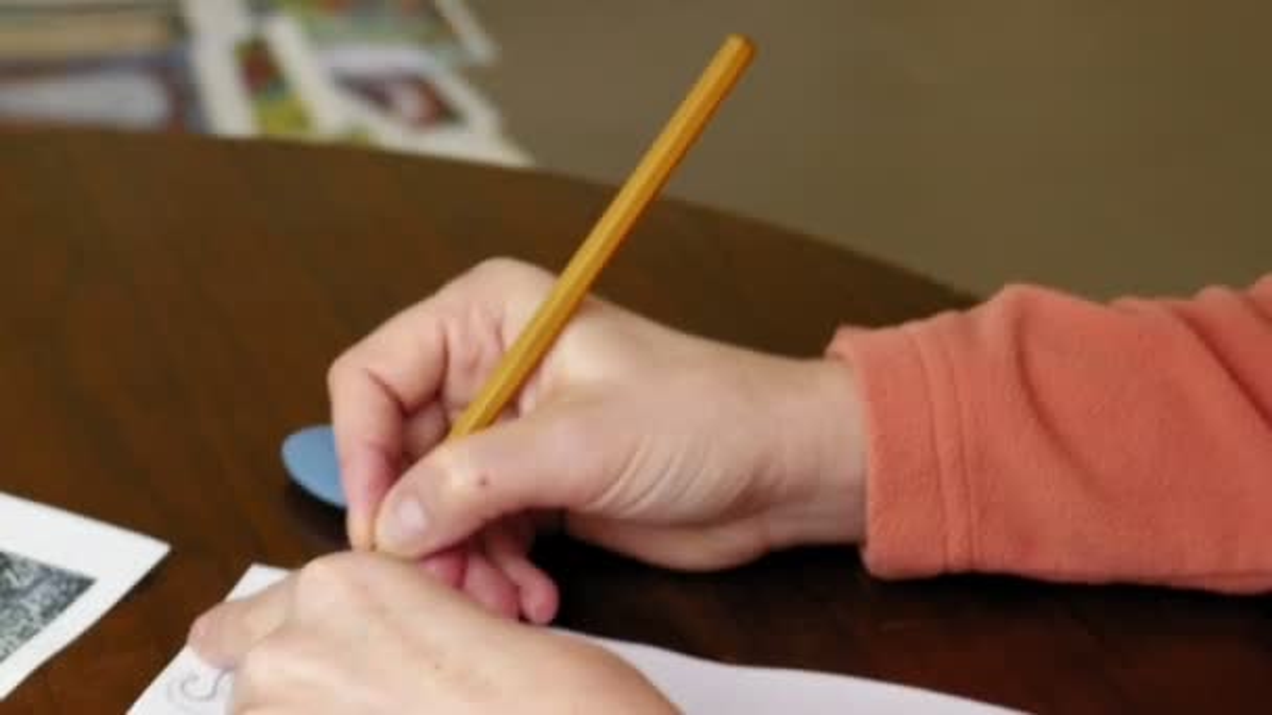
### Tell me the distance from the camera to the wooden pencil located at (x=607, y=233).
Around 63.3 cm.

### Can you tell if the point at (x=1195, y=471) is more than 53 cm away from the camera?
Yes.

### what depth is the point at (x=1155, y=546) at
Around 64.9 cm.

